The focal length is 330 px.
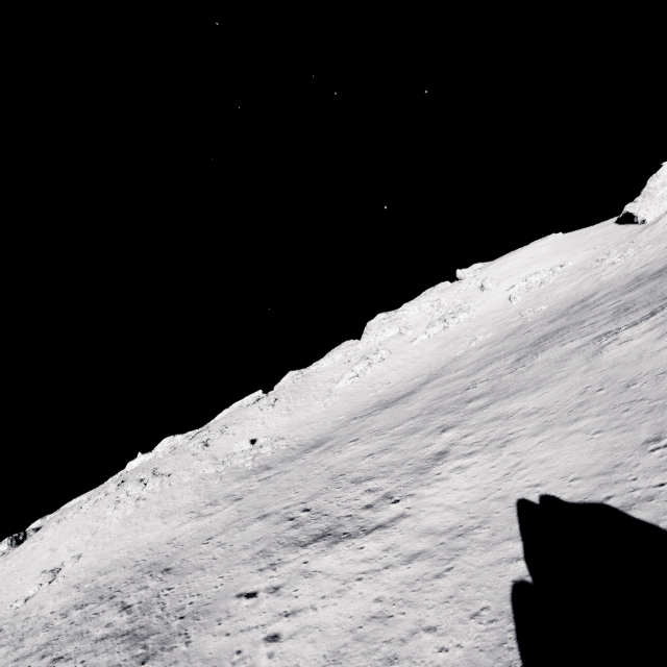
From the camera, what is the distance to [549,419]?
16.5 metres

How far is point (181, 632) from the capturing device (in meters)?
14.3

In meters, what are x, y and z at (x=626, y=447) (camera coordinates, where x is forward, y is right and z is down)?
(11.84, 10.42, 4.05)

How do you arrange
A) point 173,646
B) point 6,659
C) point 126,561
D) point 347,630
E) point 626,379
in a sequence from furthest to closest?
point 126,561 → point 6,659 → point 626,379 → point 173,646 → point 347,630

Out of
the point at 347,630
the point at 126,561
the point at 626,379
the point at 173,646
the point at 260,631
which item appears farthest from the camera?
the point at 126,561

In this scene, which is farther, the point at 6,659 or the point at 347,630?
the point at 6,659

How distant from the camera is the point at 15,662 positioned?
1877 cm

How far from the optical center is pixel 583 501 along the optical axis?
1088cm

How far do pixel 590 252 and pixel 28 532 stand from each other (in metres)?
93.0

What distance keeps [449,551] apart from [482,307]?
175 feet

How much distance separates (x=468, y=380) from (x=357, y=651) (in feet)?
77.2

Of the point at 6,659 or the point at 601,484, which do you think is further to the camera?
the point at 6,659

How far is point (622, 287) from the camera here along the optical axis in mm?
33375

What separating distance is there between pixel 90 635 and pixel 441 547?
19.3 m

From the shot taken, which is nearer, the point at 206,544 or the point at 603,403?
the point at 603,403

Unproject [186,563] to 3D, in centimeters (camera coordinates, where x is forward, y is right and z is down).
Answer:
(2098, -928, 1446)

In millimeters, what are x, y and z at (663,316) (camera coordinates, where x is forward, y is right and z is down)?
(19000, 18792, -980)

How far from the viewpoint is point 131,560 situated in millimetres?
27469

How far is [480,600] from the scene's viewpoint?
9.52m

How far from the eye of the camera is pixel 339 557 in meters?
14.7

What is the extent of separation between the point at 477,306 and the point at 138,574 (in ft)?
191

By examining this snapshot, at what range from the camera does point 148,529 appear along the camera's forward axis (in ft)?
108

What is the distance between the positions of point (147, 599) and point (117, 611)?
2175mm
